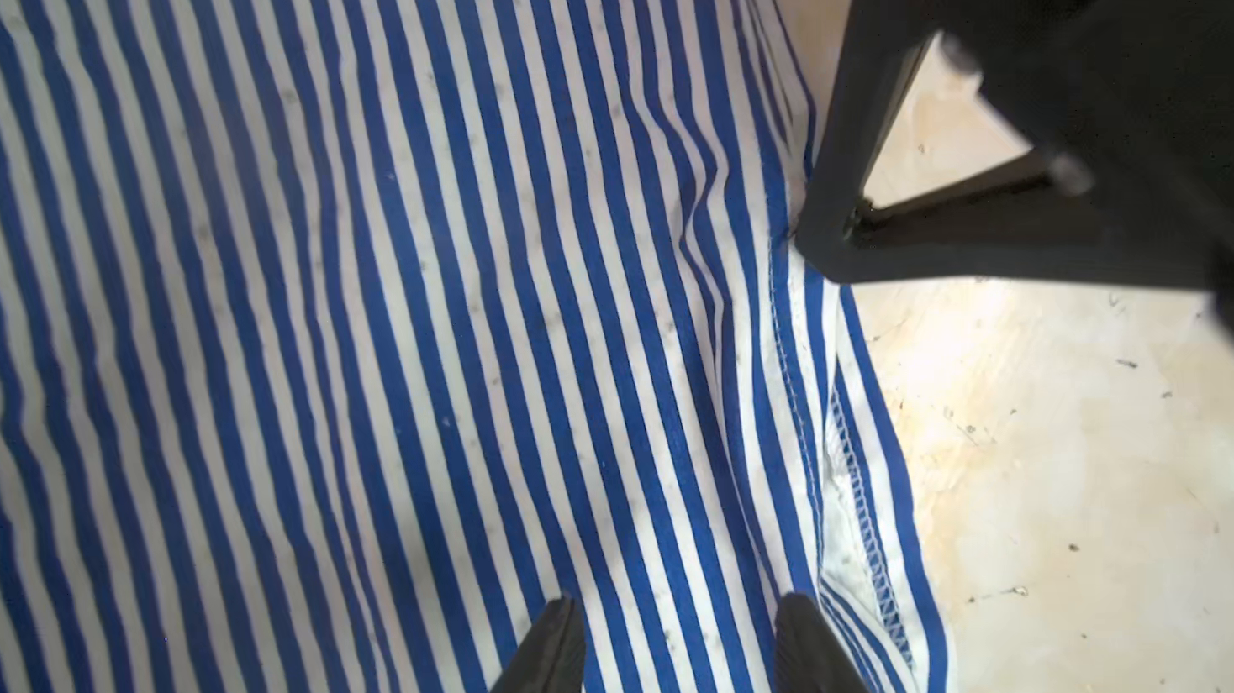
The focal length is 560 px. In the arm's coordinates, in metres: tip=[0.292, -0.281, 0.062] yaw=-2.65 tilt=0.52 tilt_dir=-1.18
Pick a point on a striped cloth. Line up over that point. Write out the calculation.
Striped cloth: at (354, 338)
Spot straight below the gripper: (658, 538)
Offset right in the picture ≈ -0.076 m
Offset up in the picture ≈ 0.049 m
Picture right, in the arm's axes = (cos(yaw), sin(yaw)) = (cos(-2.65), sin(-2.65)) = (-0.882, -0.472)
Picture up, in the arm's axes = (-sin(yaw), cos(yaw)) = (0.472, -0.882)
Move = offset right · picture right + offset up · picture up = -0.076 · (-0.882, -0.472) + 0.049 · (0.472, -0.882) = (0.090, -0.007) m
New position = tip + move = (0.292, -0.281) + (0.090, -0.007) = (0.382, -0.288) m
Distance to move = √(0.090² + (-0.007)²) = 0.090 m
Lined up before the move (within 0.02 m)? 0.090 ≥ 0.02, so no
